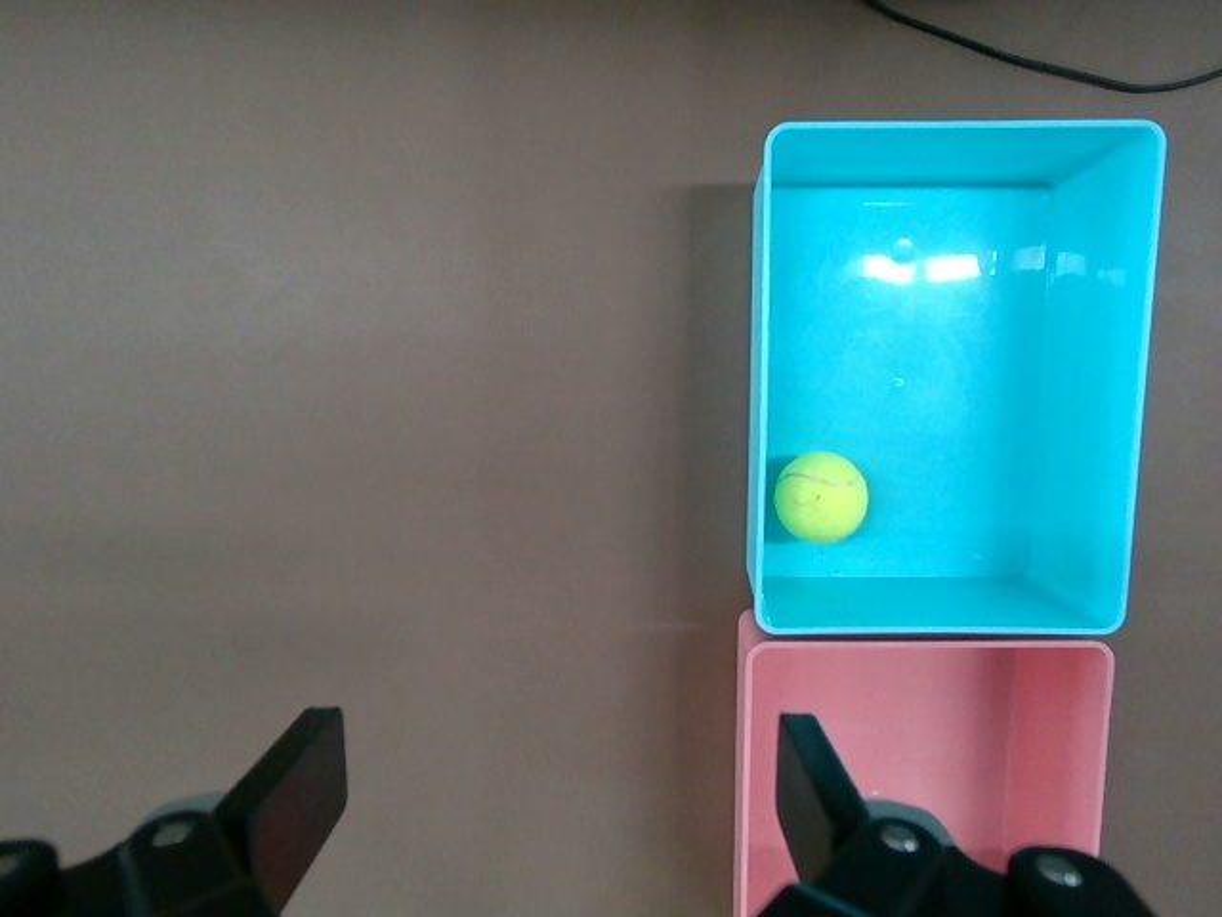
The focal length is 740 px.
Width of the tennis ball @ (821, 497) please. ~6.3 cm
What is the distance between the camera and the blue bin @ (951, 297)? ~55.1 cm
